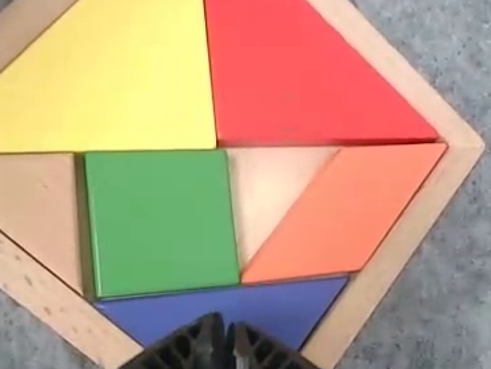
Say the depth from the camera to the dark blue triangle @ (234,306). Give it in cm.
15.6 centimetres

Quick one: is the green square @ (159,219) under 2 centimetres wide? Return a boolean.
false

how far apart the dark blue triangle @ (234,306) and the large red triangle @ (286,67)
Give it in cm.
6.8 centimetres

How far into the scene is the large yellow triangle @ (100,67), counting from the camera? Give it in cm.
15.2 centimetres

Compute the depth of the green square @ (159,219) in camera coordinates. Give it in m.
0.151 metres

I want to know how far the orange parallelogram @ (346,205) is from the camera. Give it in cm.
16.9 centimetres

